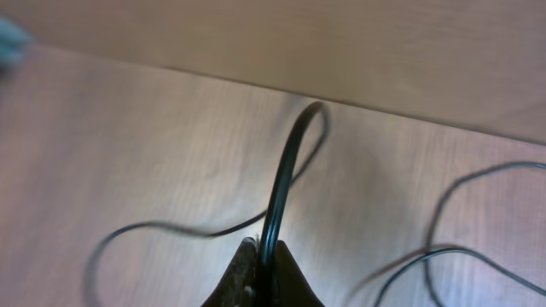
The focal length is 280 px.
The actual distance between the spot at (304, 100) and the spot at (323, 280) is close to 206 mm.
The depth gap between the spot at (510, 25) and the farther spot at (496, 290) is 129 mm.
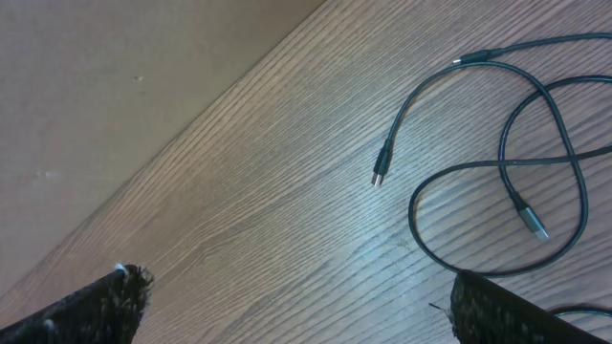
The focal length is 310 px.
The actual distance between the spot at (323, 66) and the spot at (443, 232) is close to 224 mm.
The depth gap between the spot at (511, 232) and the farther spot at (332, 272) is 68 mm.
